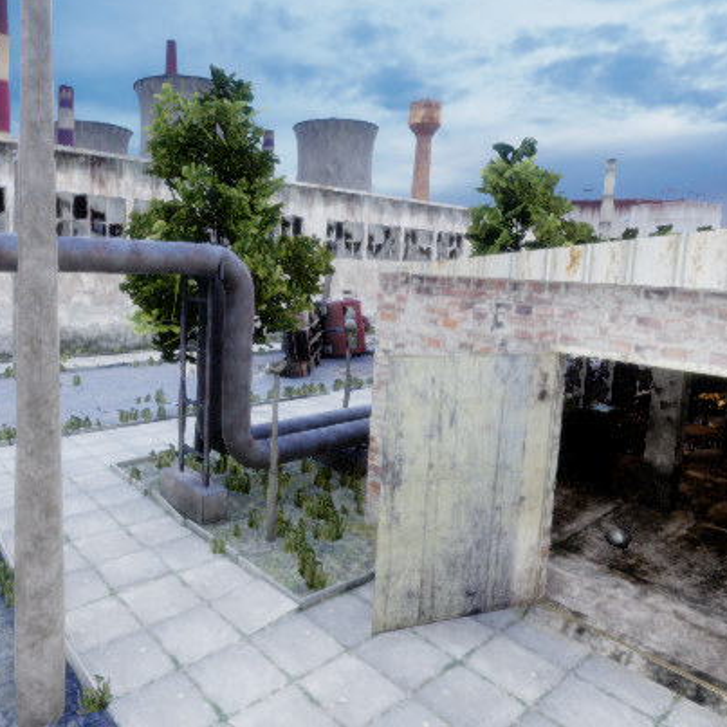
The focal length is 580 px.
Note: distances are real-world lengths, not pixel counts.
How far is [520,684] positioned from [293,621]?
119 inches

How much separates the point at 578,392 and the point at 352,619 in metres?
11.5

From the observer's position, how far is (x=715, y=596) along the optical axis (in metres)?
10.4

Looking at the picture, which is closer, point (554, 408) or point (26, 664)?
point (26, 664)

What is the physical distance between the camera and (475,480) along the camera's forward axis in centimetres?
860

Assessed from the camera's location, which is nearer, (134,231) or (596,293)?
(596,293)

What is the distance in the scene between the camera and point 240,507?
39.4 feet

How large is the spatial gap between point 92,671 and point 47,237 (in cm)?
535

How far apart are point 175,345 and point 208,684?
7409 millimetres

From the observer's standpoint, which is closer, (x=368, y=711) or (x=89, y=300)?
(x=368, y=711)

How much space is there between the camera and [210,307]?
10.7 metres

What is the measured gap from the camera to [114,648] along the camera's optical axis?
7453mm

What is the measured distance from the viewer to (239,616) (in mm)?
8424

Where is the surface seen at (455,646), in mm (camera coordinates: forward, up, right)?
(8460, -3817, 1166)

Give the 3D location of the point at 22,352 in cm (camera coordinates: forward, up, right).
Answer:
(537, 11, -344)

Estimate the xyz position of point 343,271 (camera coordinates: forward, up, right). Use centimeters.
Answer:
(4014, 655, -160)

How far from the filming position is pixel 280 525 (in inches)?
433

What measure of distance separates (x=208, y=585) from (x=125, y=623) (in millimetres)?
1457

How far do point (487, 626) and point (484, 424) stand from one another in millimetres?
2985

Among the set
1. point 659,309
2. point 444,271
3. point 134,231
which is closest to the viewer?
point 659,309

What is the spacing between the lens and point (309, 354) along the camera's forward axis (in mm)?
24900

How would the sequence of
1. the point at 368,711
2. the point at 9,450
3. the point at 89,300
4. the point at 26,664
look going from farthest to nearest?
the point at 89,300
the point at 9,450
the point at 368,711
the point at 26,664

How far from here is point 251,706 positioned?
687 cm
